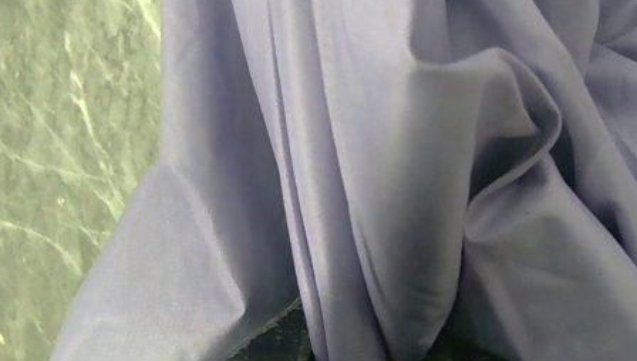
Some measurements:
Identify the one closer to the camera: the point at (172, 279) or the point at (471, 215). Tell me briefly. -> The point at (471, 215) is in front.
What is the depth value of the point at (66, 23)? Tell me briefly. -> Estimated at 26.5 cm.
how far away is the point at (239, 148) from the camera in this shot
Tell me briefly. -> Depth: 11.8 cm.
